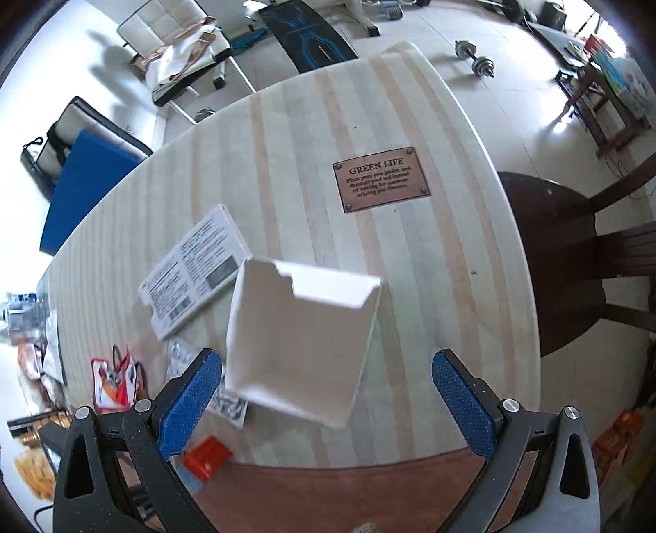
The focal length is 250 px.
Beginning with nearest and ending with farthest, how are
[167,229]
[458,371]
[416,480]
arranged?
1. [458,371]
2. [416,480]
3. [167,229]

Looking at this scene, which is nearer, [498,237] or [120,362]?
[498,237]

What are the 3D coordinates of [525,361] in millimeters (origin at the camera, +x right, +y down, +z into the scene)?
(212, 91, 197)

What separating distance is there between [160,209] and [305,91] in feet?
0.883

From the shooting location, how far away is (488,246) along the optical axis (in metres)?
0.217

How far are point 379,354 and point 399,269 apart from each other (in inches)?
3.35

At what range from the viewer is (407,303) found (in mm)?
233

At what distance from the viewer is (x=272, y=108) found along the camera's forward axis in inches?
11.12

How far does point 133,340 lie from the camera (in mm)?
308

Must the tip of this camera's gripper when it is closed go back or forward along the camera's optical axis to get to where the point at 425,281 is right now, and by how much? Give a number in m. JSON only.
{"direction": "forward", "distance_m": 0.101}

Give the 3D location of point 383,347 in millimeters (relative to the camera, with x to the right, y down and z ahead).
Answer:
(56, 69, 236)

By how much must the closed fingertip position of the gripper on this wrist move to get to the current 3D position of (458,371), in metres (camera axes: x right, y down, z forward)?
(0.052, 0.001, -0.044)

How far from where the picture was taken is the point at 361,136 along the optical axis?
0.253m

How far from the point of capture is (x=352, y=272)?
0.812ft

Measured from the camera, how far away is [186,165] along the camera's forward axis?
0.307 m

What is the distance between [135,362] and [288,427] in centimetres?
27.0

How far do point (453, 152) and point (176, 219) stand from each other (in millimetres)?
361

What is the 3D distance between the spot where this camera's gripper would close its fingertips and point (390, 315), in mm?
123

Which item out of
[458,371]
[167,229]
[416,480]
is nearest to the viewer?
[458,371]

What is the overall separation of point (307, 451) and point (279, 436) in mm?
37

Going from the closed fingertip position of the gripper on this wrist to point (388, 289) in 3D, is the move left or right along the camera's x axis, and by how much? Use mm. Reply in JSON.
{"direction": "right", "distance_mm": 58}

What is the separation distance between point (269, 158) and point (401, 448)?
367 millimetres

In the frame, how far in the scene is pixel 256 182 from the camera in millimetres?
278

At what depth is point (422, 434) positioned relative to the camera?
0.724 feet

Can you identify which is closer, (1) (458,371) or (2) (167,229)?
(1) (458,371)

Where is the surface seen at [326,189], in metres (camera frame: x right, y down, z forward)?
(0.000, -0.092, 0.258)
